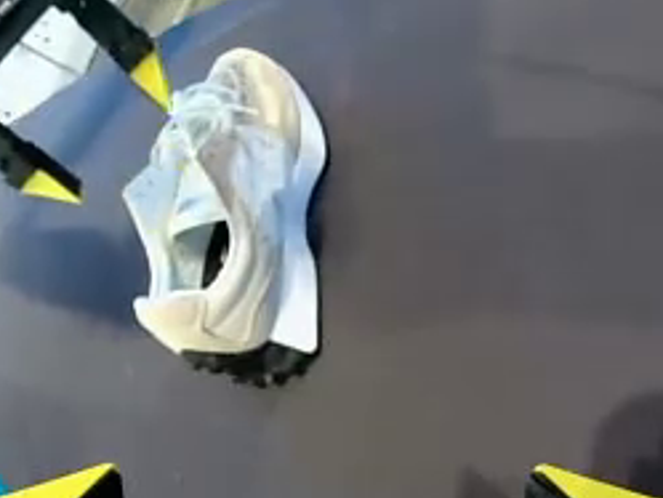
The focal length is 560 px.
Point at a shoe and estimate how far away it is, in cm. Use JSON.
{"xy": [217, 203], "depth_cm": 37.9}
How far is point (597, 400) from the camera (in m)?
0.277
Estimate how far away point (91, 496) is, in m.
0.088
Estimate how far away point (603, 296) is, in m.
0.293
